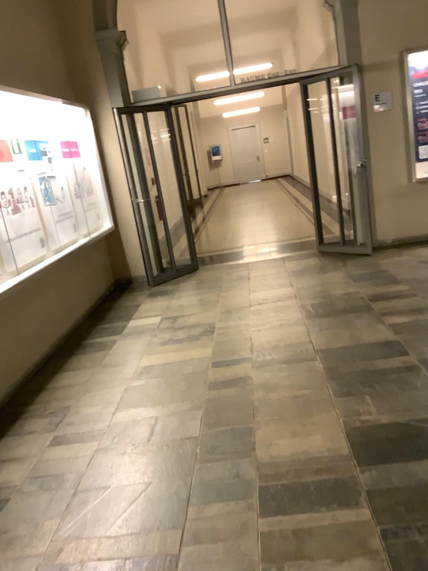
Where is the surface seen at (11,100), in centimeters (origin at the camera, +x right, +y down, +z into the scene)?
(-169, -155, 433)

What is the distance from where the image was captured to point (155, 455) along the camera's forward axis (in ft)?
8.88

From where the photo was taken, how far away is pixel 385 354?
3430 millimetres

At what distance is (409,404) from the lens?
2760 millimetres

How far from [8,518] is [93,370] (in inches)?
65.2

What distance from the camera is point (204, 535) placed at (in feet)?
6.82

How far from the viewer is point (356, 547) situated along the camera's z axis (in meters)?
1.89

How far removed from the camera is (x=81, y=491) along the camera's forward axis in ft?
8.19

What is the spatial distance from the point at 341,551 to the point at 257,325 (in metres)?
2.56

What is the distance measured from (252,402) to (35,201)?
2683mm

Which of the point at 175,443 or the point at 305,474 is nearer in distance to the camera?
the point at 305,474

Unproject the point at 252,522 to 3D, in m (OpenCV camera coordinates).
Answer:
(0.16, 0.97, 2.10)

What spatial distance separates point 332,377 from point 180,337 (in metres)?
1.56

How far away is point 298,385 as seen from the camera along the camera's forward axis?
10.5ft

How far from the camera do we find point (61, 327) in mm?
4702

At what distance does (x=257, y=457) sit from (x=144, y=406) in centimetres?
98

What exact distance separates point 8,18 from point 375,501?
15.1ft

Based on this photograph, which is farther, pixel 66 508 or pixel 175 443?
pixel 175 443

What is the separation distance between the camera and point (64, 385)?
12.5ft

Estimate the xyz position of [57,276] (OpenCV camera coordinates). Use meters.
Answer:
(-1.43, -0.08, 4.71)
